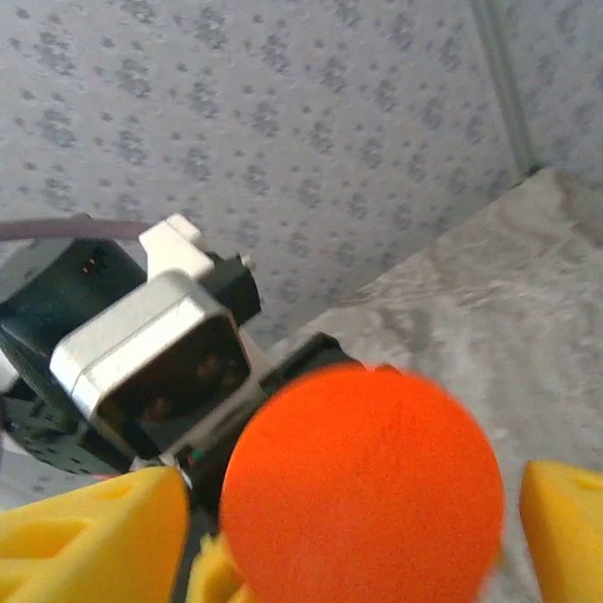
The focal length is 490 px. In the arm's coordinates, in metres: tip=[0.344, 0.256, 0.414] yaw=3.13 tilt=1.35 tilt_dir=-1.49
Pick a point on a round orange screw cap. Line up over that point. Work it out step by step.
Round orange screw cap: pixel (363, 495)
Spot straight below the gripper: (352, 487)
Gap right in the image ≈ 0.005 m
Gap up in the image ≈ -0.007 m
Image right, in the arm's axes = (cos(yaw), sin(yaw)) = (cos(3.13), sin(3.13)) = (-1.000, 0.012)
Image up, in the arm's axes = (-sin(yaw), cos(yaw)) = (-0.012, -1.000)
Move = gap right × image right + gap up × image up = 0.005 × (-1.000, 0.012) + (-0.007) × (-0.012, -1.000) = (-0.005, 0.007) m
New position = tip + move = (0.344, 0.256) + (-0.005, 0.007) = (0.339, 0.263) m
Distance to move = √((-0.005)² + 0.007²) = 0.009 m
Lined up already (within 0.02 m)? 0.009 < 0.02, so yes
